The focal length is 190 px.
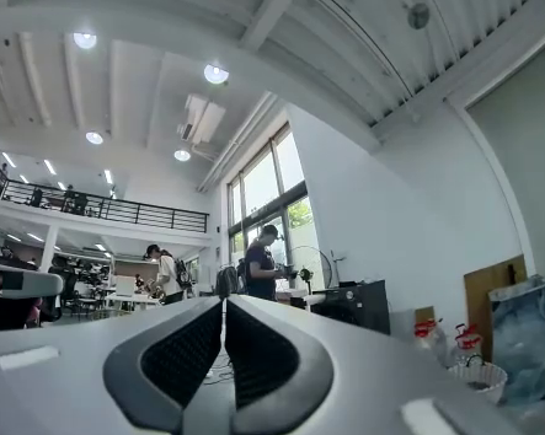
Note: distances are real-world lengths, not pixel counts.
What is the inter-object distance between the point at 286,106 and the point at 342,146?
1825 mm

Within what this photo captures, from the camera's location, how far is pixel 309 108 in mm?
1534

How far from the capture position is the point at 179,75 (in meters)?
3.267

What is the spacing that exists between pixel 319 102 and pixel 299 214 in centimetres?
219.7

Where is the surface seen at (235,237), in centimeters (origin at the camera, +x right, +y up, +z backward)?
(-102.6, -58.3, -518.5)

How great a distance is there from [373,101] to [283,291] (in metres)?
2.852

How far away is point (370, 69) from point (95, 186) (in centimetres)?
783.7

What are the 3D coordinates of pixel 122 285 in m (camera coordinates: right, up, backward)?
(-1.869, -0.940, -1.830)

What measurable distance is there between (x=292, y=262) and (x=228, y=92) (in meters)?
4.106

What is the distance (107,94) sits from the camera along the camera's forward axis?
3.161 m

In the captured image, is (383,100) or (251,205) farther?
(251,205)

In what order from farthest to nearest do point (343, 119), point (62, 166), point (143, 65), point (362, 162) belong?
1. point (62, 166)
2. point (143, 65)
3. point (362, 162)
4. point (343, 119)

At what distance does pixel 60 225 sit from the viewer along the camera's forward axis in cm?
308.3

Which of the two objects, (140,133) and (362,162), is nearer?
(362,162)

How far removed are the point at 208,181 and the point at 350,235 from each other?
16.047 ft

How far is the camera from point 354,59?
52.53 inches

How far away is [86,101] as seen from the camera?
3036 millimetres

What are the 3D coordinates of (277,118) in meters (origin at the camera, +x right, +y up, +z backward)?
(0.181, 2.157, -3.825)

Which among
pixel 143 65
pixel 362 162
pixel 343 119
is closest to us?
pixel 343 119

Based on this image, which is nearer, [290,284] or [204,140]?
[290,284]

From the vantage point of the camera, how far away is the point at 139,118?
409.9cm

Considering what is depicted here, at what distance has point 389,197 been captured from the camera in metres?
2.076

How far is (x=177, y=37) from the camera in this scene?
0.749 metres
